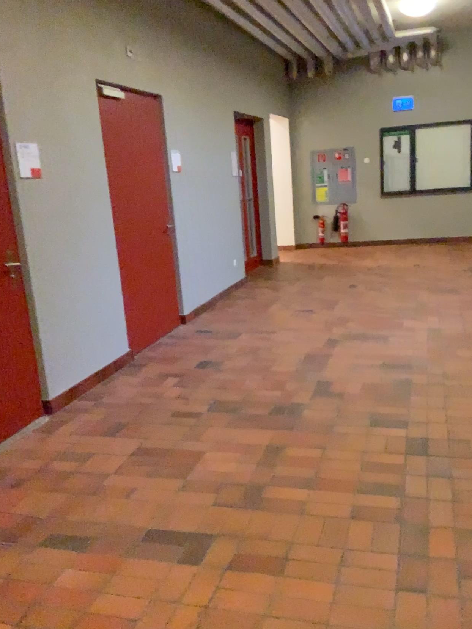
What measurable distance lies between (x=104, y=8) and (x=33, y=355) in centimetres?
277

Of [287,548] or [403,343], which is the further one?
[403,343]

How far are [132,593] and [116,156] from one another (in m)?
3.61

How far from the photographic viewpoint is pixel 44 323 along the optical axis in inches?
154

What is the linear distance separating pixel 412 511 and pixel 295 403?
1339 millimetres

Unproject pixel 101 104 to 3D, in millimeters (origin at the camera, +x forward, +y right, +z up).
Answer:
(4629, -1026, 1606)

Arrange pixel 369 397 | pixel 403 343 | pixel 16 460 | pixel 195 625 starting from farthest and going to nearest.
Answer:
pixel 403 343, pixel 369 397, pixel 16 460, pixel 195 625

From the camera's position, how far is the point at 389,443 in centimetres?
311

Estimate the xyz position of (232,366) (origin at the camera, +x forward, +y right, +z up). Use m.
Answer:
(4.53, -0.02, -0.39)

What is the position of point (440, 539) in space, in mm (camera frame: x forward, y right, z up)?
(2280, 774, -853)

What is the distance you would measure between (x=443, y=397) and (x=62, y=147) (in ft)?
9.77

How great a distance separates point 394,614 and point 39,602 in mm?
1209

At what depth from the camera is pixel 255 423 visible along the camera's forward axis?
11.5 feet

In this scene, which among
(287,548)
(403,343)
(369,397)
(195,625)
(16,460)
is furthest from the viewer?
(403,343)

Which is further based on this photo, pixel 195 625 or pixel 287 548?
pixel 287 548

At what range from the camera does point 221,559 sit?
2277 mm

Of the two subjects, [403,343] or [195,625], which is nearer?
[195,625]

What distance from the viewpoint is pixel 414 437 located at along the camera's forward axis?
3147 millimetres

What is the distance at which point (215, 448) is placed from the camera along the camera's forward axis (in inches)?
127

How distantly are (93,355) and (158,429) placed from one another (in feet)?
3.98

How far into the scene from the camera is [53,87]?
4020 mm

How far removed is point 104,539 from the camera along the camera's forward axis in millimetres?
2464

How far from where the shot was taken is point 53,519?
264 cm
